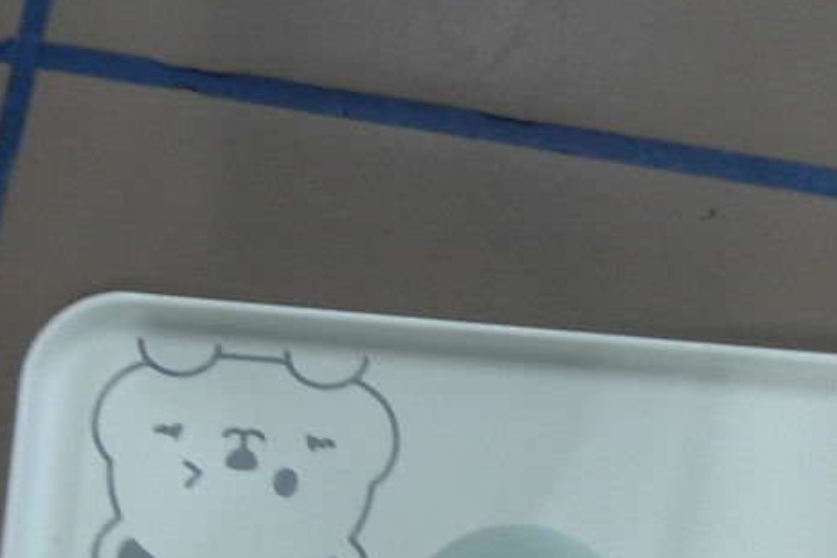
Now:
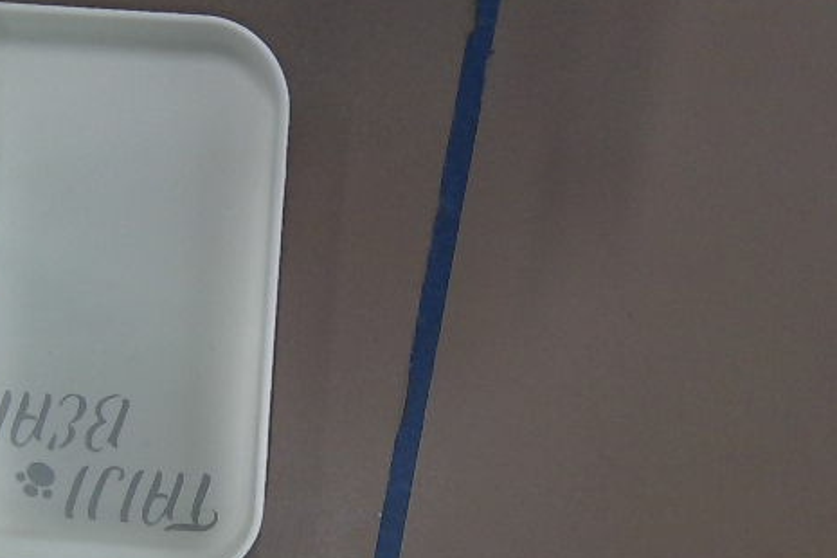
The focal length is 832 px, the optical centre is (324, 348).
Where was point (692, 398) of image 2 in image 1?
out of view
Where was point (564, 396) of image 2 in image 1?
out of view
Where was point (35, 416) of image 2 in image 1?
out of view
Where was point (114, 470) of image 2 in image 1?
out of view
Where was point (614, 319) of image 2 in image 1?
out of view
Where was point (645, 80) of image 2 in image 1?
out of view
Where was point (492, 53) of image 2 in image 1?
out of view
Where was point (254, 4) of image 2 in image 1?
out of view
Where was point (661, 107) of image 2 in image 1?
out of view
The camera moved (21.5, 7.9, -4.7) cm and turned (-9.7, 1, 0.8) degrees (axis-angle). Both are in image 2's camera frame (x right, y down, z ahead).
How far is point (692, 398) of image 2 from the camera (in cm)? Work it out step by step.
Match in image 1: out of view, so can't triangulate
Depth by eye ~ 33.7 cm
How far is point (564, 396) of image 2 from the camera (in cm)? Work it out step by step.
Match in image 1: out of view, so can't triangulate
Depth by eye ~ 33.8 cm
